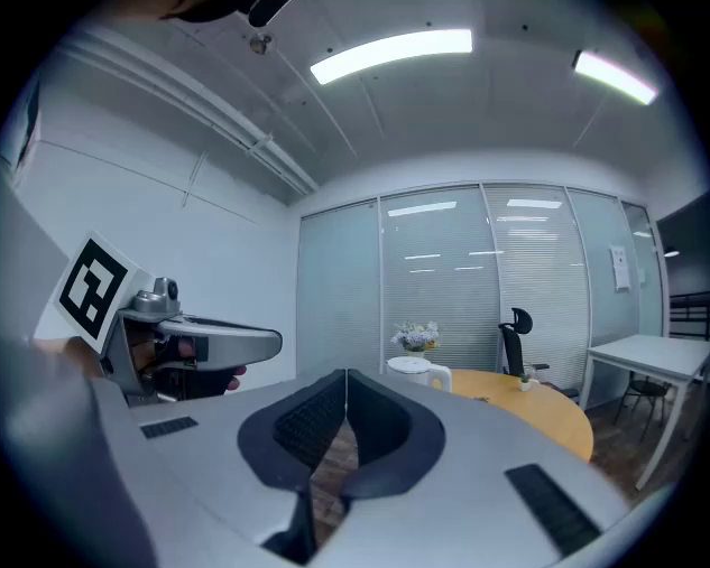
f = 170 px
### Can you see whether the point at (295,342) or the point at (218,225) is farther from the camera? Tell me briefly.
I think the point at (295,342).

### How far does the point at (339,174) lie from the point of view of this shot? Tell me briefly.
Estimated at 2.00 meters.

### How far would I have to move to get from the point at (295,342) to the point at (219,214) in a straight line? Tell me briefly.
Around 1.69 meters.

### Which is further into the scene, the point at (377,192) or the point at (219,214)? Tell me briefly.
The point at (377,192) is further.

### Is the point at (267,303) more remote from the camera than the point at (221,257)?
yes

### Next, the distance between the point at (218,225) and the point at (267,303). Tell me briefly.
~0.98 meters

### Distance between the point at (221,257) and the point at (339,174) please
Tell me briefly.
They're about 1.73 meters apart.

